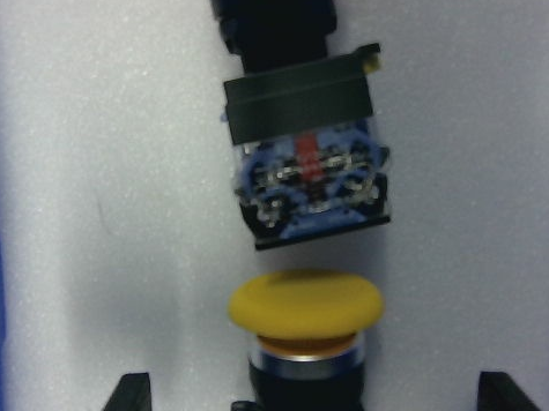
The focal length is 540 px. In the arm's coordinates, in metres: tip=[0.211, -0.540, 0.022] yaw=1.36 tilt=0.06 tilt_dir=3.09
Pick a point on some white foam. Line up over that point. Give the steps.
White foam: pixel (127, 241)
Going straight down, the gripper lands at: (319, 383)
Offset right in the picture ~ -0.054 m
Offset up in the picture ~ 0.044 m
Picture right, in the arm's axes = (cos(yaw), sin(yaw)) = (cos(1.36), sin(1.36)) = (0.209, 0.978)
Picture up, in the arm's axes = (-sin(yaw), cos(yaw)) = (-0.978, 0.209)
Move = offset right * picture right + offset up * picture up = -0.054 * (0.209, 0.978) + 0.044 * (-0.978, 0.209) = (-0.054, -0.044) m
Target = tip + move = (0.211, -0.540) + (-0.054, -0.044) = (0.157, -0.584) m
Length of the move = sqrt((-0.054)**2 + (-0.044)**2) = 0.070 m
Already lined up (within 0.02 m)? 0.070 >= 0.02, so no
